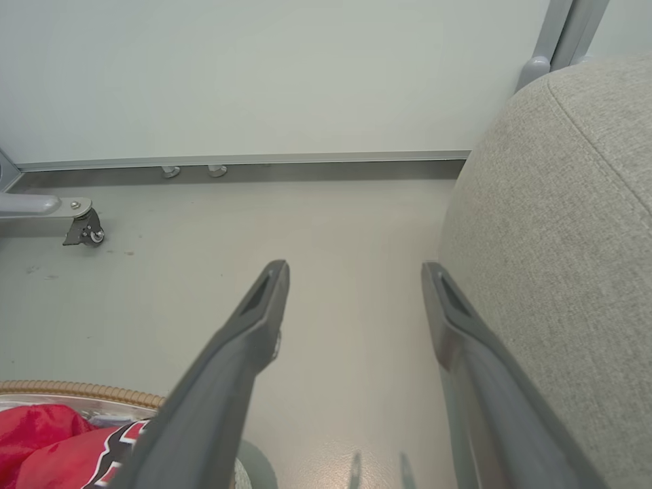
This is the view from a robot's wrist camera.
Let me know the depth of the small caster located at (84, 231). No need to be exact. 58 cm or so.
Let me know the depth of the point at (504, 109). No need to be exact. 27 cm or so.
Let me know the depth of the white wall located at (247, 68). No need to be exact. 50 cm or so.
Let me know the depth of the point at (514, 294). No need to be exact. 20 cm or so.
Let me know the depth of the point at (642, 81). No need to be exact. 19 cm or so.
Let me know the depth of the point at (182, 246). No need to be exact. 60 cm or so.
